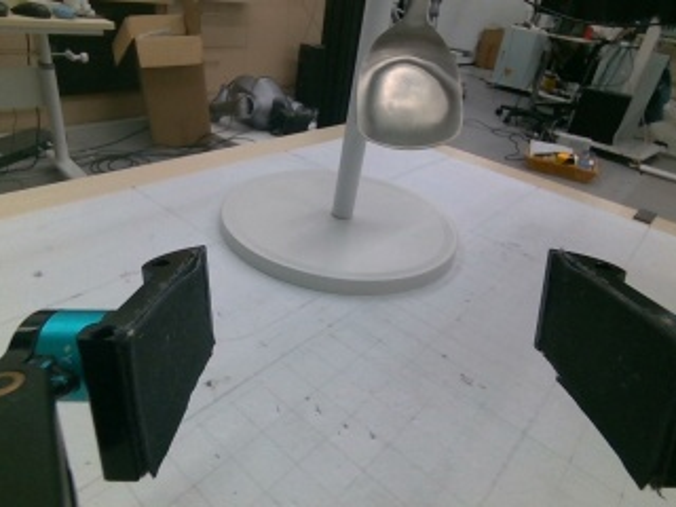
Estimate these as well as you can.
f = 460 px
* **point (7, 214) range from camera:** 36.2 cm
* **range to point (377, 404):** 24.7 cm
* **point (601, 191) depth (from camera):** 266.3 cm
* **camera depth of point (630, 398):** 7.5 cm
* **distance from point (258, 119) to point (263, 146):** 215.2 cm
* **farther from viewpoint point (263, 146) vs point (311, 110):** point (311, 110)
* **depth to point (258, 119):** 260.2 cm
